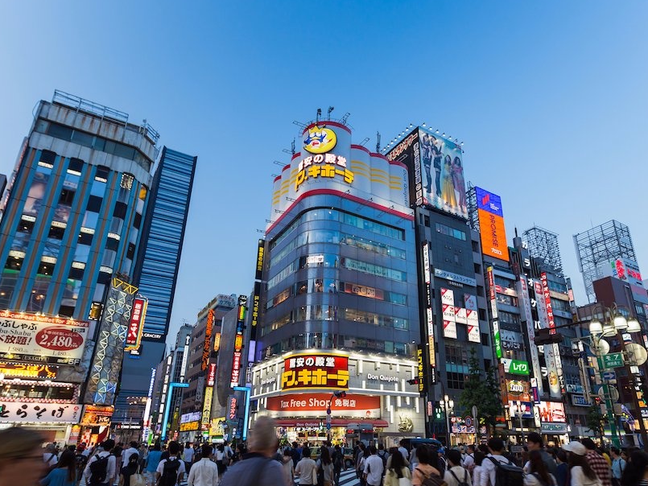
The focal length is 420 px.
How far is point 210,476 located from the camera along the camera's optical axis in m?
8.13

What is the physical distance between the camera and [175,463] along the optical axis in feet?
28.2

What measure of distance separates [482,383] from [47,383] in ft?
133

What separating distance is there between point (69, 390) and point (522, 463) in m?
35.7

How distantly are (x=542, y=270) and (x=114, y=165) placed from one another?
7185cm

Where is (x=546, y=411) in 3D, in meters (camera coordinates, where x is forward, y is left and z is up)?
(58.73, -31.39, -23.84)

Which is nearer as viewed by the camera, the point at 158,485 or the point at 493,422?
the point at 158,485

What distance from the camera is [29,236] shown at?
128 feet

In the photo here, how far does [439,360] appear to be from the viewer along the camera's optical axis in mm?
51140

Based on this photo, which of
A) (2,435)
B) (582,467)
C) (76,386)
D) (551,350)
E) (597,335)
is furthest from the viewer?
(551,350)

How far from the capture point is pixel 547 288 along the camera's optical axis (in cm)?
7109

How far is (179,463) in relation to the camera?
8.86 m

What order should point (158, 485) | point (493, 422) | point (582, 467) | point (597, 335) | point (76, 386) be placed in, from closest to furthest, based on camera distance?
point (582, 467) < point (158, 485) < point (597, 335) < point (76, 386) < point (493, 422)

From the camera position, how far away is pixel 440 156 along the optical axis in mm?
67580

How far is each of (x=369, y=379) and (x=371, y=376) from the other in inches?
21.4

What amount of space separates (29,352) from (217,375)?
38583mm

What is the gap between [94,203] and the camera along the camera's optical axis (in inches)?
1710

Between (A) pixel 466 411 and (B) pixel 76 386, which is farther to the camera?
(A) pixel 466 411

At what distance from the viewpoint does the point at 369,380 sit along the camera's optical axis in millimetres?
45473

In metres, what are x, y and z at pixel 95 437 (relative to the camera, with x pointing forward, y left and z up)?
(35.52, 20.48, -17.40)

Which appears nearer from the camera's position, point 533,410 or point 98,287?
point 98,287

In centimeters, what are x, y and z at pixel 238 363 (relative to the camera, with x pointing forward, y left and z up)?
(5282, 1107, -1562)

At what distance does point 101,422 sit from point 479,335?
150 feet
